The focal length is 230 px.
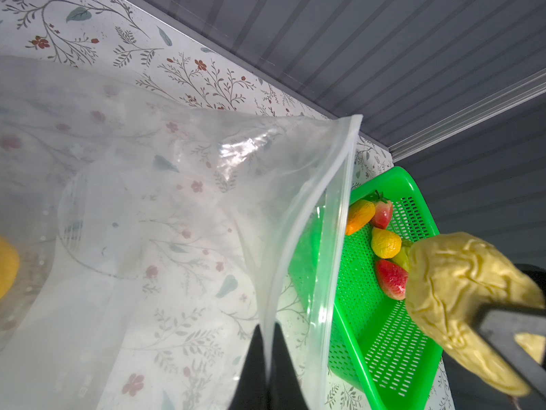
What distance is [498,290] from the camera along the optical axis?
0.406 feet

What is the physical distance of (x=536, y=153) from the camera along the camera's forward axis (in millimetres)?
530

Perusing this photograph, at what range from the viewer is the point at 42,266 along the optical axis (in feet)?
0.623

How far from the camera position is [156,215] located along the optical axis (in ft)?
0.844

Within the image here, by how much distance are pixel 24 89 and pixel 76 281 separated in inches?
7.18

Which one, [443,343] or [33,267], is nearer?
[443,343]

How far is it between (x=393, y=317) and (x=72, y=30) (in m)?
0.626

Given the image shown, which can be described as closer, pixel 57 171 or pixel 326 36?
pixel 57 171

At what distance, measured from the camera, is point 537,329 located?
0.348 ft

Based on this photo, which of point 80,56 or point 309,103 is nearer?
point 80,56

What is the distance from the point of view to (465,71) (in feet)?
1.676

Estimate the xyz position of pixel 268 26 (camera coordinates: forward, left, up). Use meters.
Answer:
(0.401, 0.009, 0.292)

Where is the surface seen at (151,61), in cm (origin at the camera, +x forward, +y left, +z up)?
(30.8, 16.7, 18.3)

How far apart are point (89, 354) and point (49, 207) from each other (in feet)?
0.418

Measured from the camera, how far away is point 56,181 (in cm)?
21.1

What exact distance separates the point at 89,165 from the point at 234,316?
22.4 cm

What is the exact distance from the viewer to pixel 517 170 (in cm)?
55.0
